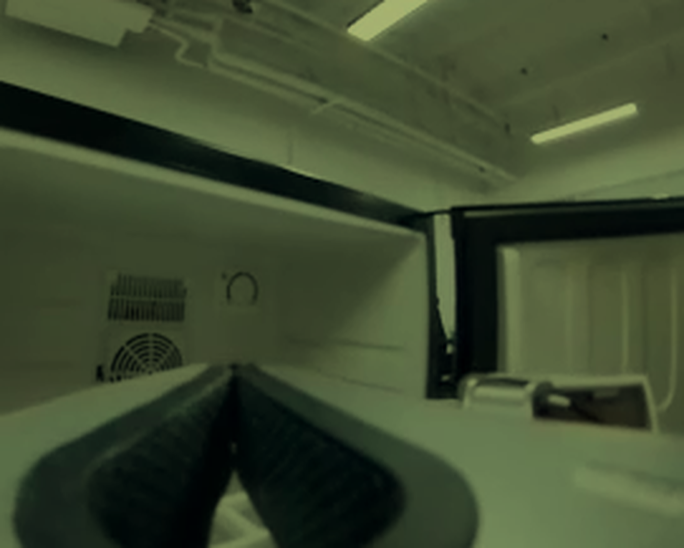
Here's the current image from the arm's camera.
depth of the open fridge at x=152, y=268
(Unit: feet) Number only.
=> 1.2
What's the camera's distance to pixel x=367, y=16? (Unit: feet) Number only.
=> 6.7
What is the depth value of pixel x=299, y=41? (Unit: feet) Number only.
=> 9.0
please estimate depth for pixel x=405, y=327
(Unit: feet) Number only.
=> 1.3
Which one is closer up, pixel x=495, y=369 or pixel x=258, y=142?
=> pixel x=495, y=369
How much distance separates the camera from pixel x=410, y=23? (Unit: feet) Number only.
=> 10.0
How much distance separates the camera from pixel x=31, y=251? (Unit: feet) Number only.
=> 0.9
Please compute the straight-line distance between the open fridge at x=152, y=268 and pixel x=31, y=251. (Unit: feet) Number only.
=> 0.4
